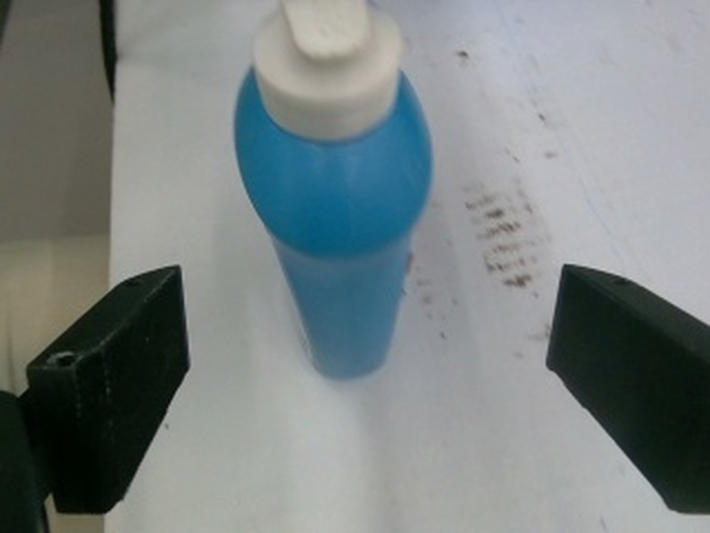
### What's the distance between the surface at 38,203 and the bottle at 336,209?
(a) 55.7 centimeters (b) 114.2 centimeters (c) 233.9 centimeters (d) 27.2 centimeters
(b) 114.2 centimeters

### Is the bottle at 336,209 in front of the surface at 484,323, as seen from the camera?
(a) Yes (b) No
(a) Yes

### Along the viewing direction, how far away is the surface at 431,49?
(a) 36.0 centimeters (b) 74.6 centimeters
(a) 36.0 centimeters

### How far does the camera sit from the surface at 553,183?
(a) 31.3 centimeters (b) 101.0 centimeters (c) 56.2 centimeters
(a) 31.3 centimeters

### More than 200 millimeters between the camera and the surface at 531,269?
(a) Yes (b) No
(a) Yes

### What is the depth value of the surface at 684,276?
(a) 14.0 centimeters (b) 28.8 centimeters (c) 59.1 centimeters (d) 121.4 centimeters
(b) 28.8 centimeters

